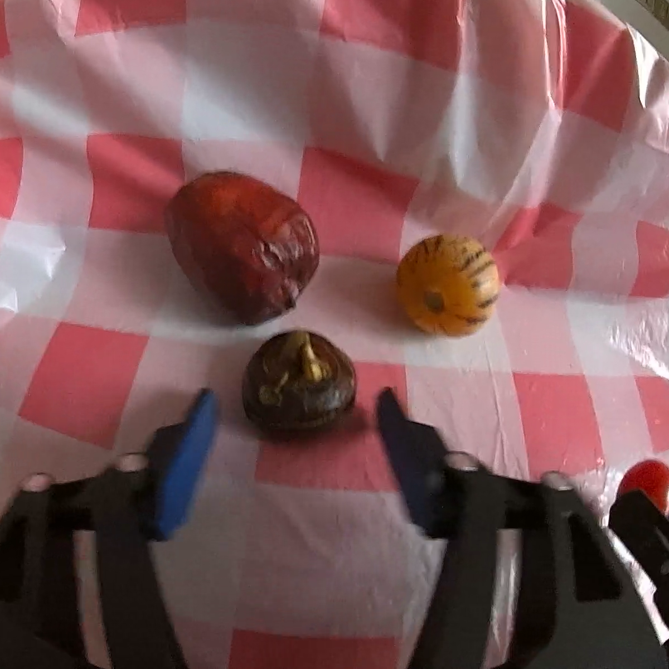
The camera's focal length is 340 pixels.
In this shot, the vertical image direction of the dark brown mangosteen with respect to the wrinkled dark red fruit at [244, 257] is down.
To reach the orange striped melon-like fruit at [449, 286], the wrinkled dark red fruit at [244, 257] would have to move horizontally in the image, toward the right.
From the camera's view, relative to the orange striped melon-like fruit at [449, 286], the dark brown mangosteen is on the left.
